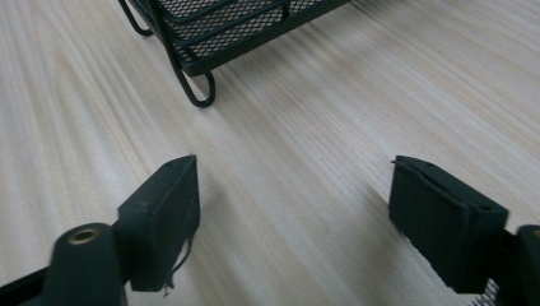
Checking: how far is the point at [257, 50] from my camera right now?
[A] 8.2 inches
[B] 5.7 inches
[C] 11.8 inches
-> B
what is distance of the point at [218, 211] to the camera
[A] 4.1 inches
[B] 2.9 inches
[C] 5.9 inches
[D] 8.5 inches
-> A
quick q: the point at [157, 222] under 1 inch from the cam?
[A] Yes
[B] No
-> B
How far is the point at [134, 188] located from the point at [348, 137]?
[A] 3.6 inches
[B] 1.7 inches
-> A
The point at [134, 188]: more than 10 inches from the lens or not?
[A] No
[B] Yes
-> A
